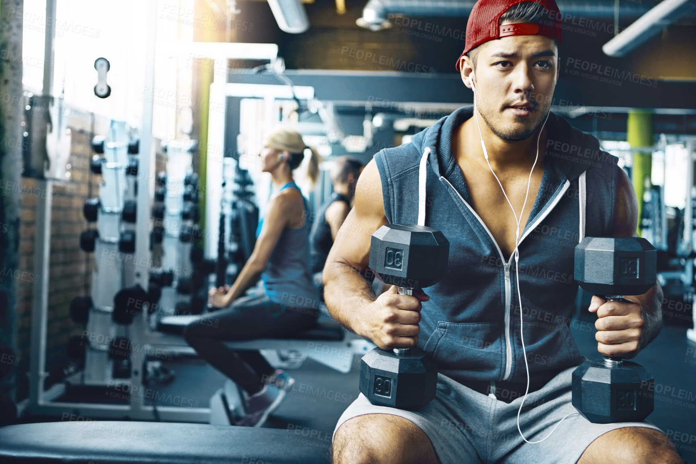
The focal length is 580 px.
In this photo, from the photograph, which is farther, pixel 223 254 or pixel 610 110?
pixel 610 110

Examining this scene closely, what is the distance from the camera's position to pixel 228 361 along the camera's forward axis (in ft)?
8.89

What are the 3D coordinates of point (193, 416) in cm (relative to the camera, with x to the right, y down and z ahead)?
(-77, 92, 288)

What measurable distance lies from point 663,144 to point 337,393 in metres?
5.45

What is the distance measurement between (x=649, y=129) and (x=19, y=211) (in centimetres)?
872

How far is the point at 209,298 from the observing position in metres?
2.85

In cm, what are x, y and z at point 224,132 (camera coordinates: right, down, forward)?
(-95, -76, 442)

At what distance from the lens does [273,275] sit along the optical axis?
2885 millimetres

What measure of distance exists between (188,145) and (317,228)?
45.5 inches

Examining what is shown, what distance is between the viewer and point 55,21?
264 centimetres

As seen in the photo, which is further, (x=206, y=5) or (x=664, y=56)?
(x=664, y=56)

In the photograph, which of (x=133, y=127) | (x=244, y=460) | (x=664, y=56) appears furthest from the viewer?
(x=664, y=56)

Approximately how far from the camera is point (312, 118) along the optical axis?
10.4m

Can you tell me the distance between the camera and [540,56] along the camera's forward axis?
1.22 meters

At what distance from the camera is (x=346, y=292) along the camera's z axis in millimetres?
1303

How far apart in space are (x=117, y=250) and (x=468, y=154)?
7.40 ft

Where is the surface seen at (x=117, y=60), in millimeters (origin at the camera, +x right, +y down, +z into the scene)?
(-1682, -1251, 4207)

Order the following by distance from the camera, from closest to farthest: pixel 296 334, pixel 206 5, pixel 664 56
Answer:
pixel 296 334 → pixel 206 5 → pixel 664 56

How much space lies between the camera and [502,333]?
1.25 metres

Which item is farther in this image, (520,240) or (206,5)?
(206,5)

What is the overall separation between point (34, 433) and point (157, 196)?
237 centimetres

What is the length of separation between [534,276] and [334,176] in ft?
9.51

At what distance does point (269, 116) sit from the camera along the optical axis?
457 cm
